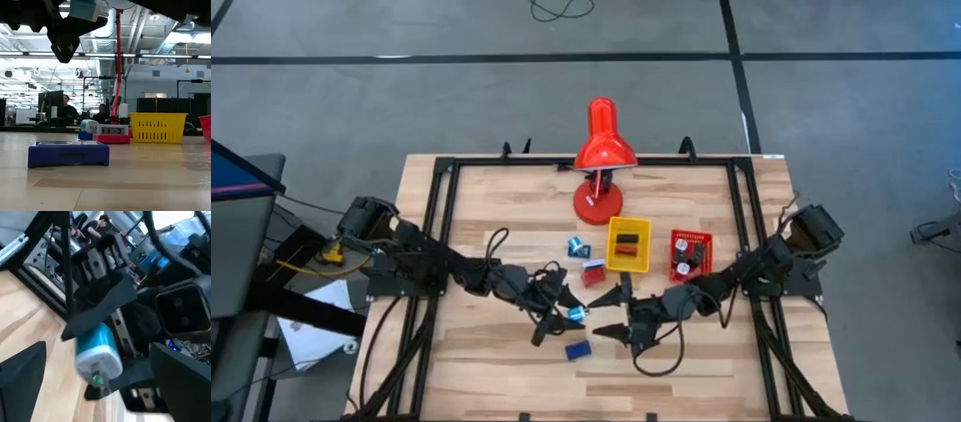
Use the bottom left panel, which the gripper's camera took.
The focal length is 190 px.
Projected onto the approach axis, the distance from the fingertips to the cylinder located at (95, 354) comes to 1.3 cm.
On the wrist cam picture, the cylinder located at (95, 354) is away from where the fingers aim, vertically, by 1.1 cm down.
